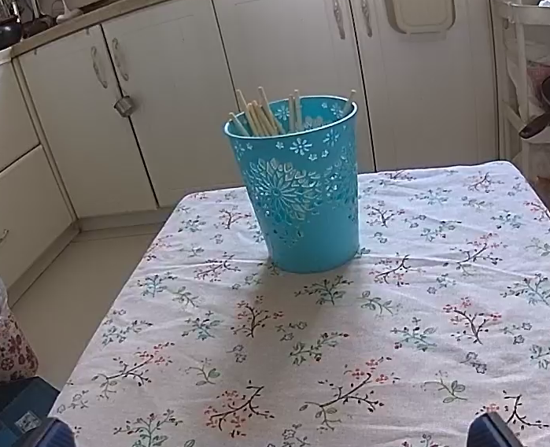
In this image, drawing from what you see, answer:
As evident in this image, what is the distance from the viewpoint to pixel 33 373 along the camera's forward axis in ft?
3.605

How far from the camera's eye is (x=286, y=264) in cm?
51.6

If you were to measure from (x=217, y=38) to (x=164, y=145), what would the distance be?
39.5cm

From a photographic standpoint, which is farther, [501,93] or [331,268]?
[501,93]

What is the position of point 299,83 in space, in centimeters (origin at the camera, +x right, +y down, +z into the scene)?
(6.9, -39.8, 133.6)

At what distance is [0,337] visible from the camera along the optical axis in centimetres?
100.3

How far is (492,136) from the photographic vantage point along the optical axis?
1.274m

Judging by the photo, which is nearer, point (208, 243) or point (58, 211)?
point (208, 243)

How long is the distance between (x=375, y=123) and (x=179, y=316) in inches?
39.98

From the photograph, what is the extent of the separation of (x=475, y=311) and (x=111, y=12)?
53.31 inches

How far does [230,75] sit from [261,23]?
0.186m

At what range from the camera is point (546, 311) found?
0.375m

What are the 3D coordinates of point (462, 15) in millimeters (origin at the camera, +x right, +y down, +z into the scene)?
(487, -563, 1131)

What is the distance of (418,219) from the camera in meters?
0.564

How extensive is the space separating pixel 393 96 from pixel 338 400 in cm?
110.0

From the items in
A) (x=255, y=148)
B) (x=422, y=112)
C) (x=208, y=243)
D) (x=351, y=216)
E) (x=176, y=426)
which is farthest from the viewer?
(x=422, y=112)

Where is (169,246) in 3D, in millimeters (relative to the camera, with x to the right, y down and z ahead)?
(-136, 29, 615)

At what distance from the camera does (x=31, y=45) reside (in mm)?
1413

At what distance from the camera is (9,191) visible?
4.676 ft

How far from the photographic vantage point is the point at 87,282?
4.776ft

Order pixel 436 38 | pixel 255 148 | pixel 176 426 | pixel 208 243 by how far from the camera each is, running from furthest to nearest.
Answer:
pixel 436 38, pixel 208 243, pixel 255 148, pixel 176 426

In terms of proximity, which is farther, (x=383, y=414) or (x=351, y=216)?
(x=351, y=216)

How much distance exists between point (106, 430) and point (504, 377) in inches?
12.71
